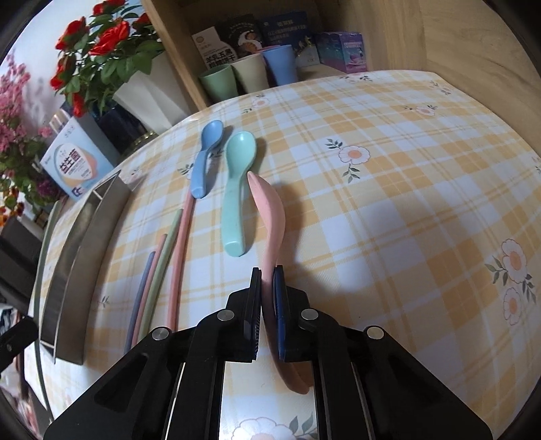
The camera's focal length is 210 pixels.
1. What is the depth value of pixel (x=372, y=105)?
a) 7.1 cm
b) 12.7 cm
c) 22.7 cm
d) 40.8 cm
c
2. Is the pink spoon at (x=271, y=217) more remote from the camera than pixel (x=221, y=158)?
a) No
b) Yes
a
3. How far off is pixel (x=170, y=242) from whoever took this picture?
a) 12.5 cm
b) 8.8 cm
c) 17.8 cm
c
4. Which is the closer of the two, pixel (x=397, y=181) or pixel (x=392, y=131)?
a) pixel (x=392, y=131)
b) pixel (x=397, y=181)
b
